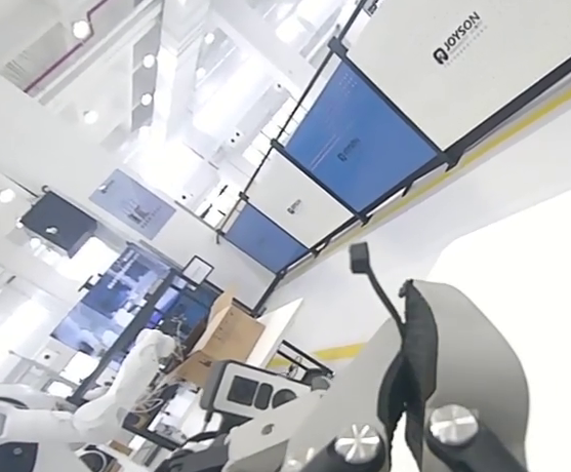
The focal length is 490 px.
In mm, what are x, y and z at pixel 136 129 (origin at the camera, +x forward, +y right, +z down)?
(6541, -1598, -1185)

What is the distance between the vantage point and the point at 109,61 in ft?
19.872

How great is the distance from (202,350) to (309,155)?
2.569 meters

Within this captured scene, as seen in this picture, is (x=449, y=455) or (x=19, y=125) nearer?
(x=449, y=455)

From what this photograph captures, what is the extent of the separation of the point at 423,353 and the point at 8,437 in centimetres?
166.7

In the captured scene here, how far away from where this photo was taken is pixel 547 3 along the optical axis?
212.4cm

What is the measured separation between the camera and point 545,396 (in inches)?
12.76

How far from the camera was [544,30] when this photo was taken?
7.204 ft

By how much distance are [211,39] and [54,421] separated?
17.912 feet

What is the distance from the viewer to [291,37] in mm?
6001

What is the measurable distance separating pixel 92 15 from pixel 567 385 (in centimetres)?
644.3

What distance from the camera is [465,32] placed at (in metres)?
2.481

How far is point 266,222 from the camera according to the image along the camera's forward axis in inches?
205.78

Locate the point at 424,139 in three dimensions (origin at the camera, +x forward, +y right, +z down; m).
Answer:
(3.156, 0.983, -0.650)

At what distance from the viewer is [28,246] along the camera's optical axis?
19.115 ft

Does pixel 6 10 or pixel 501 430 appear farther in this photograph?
pixel 6 10

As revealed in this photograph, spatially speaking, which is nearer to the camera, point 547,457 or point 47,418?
point 547,457

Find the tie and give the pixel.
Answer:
(377,286)
